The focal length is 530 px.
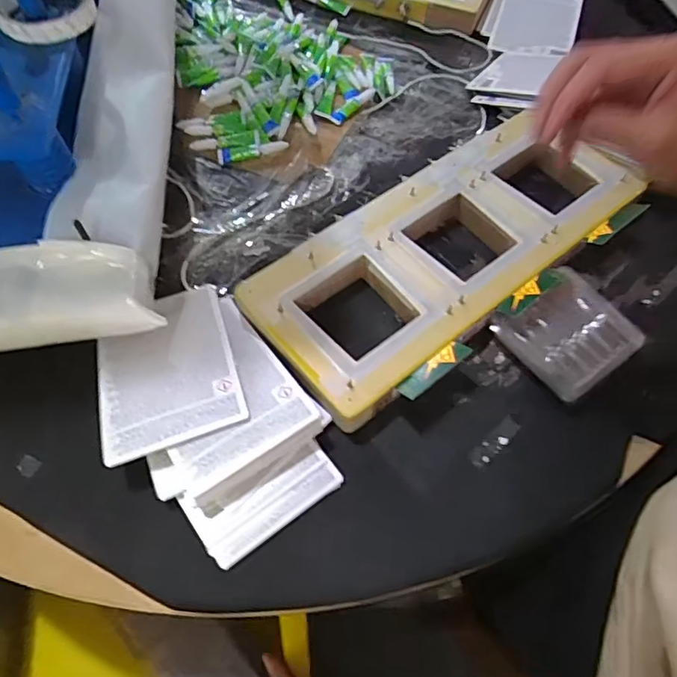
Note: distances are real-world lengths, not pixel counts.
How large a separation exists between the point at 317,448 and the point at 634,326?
313 mm

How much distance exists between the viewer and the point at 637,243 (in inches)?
22.43

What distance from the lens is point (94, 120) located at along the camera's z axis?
522mm

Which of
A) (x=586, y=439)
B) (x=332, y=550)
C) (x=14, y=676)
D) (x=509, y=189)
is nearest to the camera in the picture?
(x=332, y=550)

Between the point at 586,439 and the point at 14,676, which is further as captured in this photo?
the point at 14,676

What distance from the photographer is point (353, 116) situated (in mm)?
656

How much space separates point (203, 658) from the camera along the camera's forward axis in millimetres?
543

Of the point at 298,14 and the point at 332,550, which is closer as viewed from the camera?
the point at 332,550

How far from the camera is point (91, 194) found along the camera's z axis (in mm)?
483

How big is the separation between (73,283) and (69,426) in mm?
123

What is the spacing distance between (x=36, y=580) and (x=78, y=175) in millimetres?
344

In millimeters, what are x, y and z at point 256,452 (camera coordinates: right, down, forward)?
(-64, 88, 412)

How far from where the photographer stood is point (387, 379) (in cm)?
44.7

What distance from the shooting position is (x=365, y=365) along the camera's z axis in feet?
1.484

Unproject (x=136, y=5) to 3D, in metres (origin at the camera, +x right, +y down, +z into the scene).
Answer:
(-0.223, -0.367, 0.585)

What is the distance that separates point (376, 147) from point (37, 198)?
0.373 metres

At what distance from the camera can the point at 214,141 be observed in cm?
62.8

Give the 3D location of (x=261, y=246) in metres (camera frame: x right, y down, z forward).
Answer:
(-0.082, -0.098, 0.563)

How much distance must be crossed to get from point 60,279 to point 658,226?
1.936 feet

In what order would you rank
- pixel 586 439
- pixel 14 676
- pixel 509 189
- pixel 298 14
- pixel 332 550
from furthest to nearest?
pixel 298 14 > pixel 14 676 > pixel 509 189 > pixel 586 439 > pixel 332 550

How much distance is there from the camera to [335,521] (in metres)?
0.425

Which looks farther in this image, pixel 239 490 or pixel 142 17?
pixel 142 17

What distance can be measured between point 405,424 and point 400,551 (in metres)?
0.103
